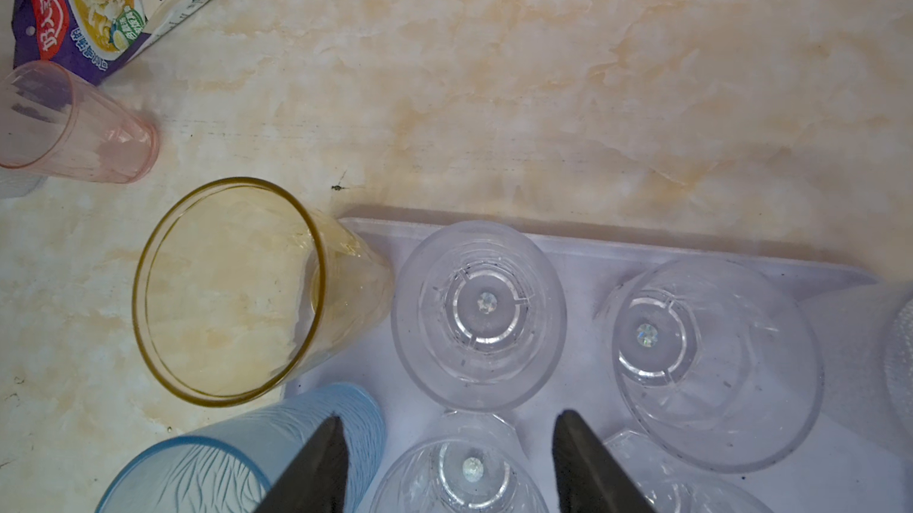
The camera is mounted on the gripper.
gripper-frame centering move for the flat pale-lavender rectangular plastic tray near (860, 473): Right: 0.24 m, down: 0.14 m.
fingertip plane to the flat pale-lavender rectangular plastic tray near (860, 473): 0.08 m.
